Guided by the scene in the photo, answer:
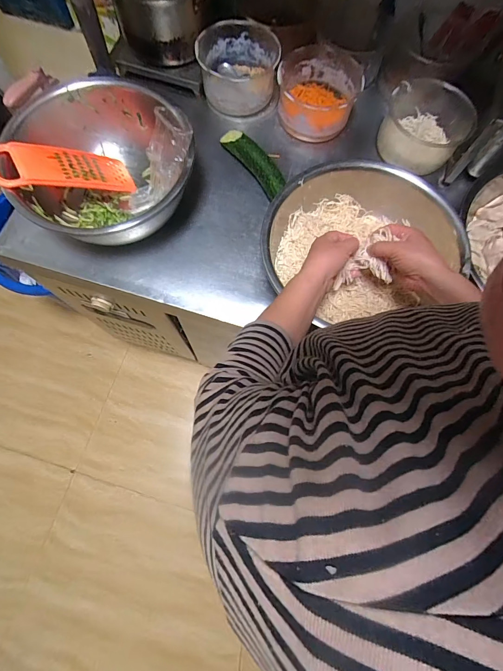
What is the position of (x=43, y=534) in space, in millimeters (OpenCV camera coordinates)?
(-758, 728, 1192)

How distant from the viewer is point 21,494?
1223 millimetres

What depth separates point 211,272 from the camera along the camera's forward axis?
64.4 centimetres

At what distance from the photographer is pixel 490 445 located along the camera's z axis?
0.133 meters

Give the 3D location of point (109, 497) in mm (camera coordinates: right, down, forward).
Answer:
(-530, 607, 1221)

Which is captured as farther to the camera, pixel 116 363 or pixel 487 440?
pixel 116 363

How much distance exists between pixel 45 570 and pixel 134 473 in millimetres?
439

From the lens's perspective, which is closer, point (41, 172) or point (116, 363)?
point (41, 172)

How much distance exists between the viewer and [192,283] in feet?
2.086

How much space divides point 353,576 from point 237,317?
53.1 centimetres

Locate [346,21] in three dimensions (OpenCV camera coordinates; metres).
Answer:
(0.280, -0.921, 0.958)

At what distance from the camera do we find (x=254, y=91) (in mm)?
714

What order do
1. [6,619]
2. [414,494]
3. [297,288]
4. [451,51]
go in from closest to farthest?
[414,494] → [297,288] → [451,51] → [6,619]

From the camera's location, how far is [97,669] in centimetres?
108.7

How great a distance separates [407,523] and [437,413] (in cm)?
5.8

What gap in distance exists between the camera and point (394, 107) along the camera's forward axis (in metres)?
0.732

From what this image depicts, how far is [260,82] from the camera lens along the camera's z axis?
27.51 inches

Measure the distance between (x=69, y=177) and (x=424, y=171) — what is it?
28.56 inches

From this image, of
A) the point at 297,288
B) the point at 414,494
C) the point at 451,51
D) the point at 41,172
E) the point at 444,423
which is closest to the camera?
the point at 414,494

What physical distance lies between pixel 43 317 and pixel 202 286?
1.124 metres

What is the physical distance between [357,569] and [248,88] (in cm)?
85.2

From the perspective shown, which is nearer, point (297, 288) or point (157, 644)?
point (297, 288)

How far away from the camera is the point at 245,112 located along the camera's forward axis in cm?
73.7
